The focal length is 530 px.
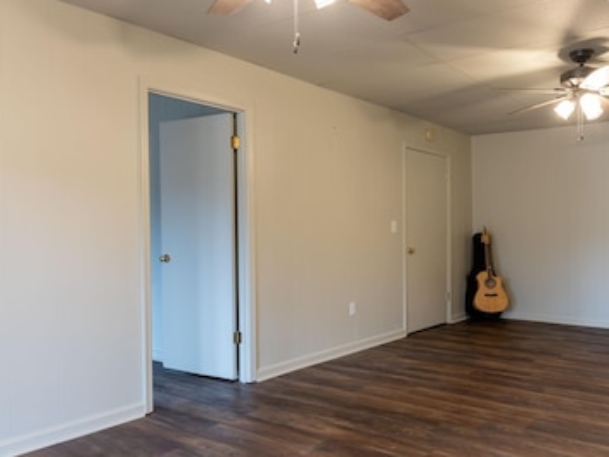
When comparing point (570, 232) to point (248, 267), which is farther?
point (570, 232)

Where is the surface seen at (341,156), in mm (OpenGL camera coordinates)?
(346, 626, -4713)

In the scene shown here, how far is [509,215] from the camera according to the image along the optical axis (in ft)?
20.4

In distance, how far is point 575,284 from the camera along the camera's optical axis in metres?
5.70

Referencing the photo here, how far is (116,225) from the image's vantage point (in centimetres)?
329

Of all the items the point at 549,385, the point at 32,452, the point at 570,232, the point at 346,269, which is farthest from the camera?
the point at 570,232

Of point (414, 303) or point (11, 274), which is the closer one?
point (11, 274)

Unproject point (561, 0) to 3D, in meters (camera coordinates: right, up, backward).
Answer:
(1.33, 1.18, -2.63)

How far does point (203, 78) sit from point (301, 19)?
92cm

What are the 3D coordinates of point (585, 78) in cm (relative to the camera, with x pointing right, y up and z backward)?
(193, 103, -345)

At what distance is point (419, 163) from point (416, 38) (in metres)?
2.46

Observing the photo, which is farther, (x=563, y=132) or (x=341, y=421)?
(x=563, y=132)

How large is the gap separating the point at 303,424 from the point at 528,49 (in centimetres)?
275

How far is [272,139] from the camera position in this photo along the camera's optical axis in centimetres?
416

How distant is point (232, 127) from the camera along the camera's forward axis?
13.3 feet

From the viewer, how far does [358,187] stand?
4878 millimetres

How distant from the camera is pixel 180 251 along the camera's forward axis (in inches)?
174

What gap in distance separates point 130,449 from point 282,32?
2488mm

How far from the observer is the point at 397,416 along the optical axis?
3.14 meters

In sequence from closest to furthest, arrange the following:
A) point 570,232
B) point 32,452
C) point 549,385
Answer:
point 32,452 < point 549,385 < point 570,232

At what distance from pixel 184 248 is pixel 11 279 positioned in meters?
1.57

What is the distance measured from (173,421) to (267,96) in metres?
2.35

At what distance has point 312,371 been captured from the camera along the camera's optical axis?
4.22 meters
